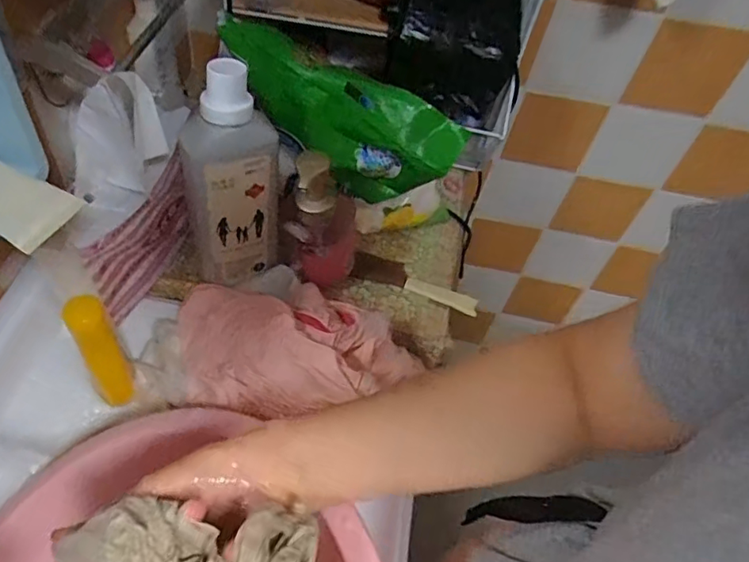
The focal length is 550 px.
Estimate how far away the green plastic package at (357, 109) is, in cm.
59.9
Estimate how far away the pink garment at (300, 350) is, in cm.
57.8
